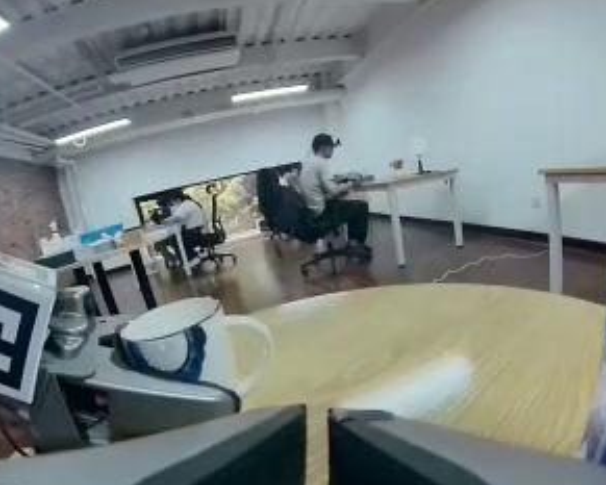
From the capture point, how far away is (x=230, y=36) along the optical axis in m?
3.11

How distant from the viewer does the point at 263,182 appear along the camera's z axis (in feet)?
8.70

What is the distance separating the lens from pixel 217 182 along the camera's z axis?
16.441 ft

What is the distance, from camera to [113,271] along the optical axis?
5.05 m

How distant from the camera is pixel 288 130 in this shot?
5.15 meters

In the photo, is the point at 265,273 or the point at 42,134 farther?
the point at 42,134

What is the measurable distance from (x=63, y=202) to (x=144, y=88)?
2578 mm

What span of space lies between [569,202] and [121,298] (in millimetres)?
4538

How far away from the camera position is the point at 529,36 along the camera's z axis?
1.84 meters

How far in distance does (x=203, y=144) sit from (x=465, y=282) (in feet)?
14.24

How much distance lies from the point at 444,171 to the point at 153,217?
3.89 meters

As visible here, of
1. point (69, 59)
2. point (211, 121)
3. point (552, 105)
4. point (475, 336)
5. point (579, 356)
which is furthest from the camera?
point (211, 121)

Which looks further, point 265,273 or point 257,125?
point 257,125

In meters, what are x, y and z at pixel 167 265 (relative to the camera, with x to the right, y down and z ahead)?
(-2.128, 0.351, 4.778)

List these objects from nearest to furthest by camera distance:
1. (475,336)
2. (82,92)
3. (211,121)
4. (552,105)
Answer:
(475,336)
(552,105)
(82,92)
(211,121)

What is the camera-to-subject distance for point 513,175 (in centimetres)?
245.1

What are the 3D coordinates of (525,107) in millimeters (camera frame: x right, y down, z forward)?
(1777, -1107, 2113)

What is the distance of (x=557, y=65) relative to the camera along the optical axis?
1.73 metres

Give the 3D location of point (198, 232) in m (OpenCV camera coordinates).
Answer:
(-1.329, -0.136, 3.954)

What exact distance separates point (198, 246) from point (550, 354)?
413.5cm

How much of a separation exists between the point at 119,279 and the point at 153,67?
3.10m

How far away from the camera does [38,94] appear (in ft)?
10.72

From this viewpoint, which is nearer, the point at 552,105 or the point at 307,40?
the point at 552,105
